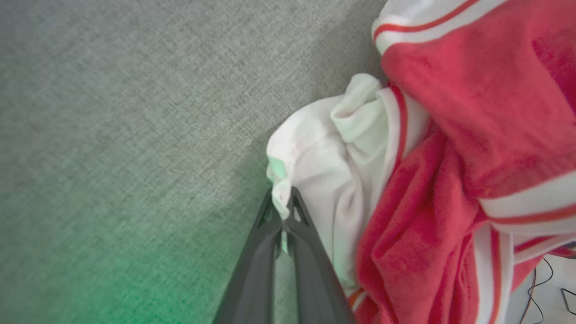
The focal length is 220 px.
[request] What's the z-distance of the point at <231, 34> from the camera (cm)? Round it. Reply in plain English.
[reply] Seen from the camera, the point at <231, 34> lies at a depth of 10 centimeters.
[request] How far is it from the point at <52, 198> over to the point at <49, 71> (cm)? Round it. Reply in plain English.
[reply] From the point at <52, 198> to the point at <49, 71> it is 4 centimeters.
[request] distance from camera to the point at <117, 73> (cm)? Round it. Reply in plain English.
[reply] The z-distance from the camera to the point at <117, 73> is 8 centimeters.
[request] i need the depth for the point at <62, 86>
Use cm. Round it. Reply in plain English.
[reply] The distance from the camera to the point at <62, 86> comes out to 7 centimeters.
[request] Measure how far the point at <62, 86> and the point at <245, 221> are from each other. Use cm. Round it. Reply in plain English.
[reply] Taking depth into account, the point at <62, 86> and the point at <245, 221> are 8 centimeters apart.
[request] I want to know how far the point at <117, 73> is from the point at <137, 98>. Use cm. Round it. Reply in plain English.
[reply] In the real scene, the point at <117, 73> and the point at <137, 98> are separated by 1 centimeter, point to point.
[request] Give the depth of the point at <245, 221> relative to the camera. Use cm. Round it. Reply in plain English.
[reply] The z-distance from the camera to the point at <245, 221> is 10 centimeters.
